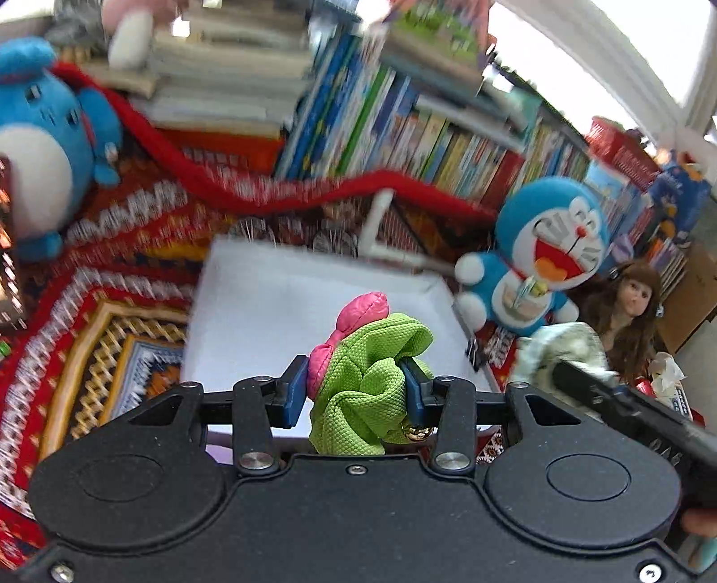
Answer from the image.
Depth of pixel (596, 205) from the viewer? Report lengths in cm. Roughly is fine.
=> about 36 cm
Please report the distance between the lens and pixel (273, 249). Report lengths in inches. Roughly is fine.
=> about 15 in
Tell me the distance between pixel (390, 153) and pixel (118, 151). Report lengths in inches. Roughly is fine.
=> about 15 in
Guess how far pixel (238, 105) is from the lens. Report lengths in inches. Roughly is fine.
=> about 13 in
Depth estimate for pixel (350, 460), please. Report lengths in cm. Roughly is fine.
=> about 6 cm
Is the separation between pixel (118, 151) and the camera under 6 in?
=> no
